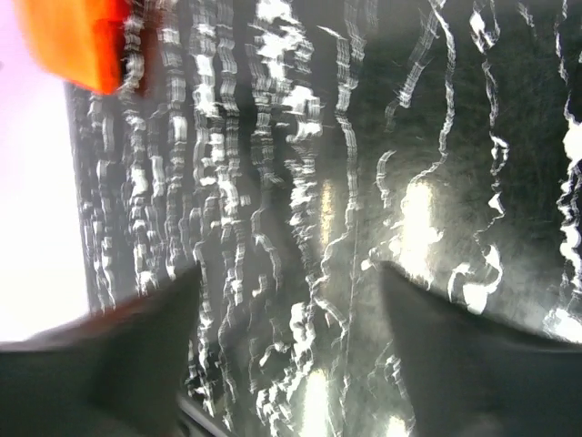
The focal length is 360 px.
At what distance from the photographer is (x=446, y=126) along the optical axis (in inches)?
8.71

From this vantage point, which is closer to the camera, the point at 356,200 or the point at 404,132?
the point at 404,132

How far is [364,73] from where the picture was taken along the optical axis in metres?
0.252

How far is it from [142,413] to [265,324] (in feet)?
0.922

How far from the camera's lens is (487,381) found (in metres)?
0.065

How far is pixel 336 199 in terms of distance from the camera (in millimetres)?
283

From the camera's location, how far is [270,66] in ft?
1.004

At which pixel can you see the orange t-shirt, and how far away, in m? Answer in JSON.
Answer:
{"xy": [73, 36], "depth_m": 0.445}

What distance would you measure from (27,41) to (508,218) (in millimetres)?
760

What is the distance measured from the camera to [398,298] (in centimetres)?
12.1

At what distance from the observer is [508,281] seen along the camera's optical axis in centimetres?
21.2

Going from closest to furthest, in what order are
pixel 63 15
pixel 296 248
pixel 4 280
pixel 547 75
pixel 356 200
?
1. pixel 547 75
2. pixel 356 200
3. pixel 296 248
4. pixel 63 15
5. pixel 4 280

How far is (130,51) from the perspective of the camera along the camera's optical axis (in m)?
0.451

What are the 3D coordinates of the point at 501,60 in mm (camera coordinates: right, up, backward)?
(116, 91, -197)

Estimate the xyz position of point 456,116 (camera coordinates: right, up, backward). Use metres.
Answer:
(0.099, 0.065, -0.217)

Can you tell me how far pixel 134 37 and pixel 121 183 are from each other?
7.87 inches

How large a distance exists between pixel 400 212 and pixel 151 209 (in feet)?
1.157

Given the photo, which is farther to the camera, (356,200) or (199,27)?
(199,27)
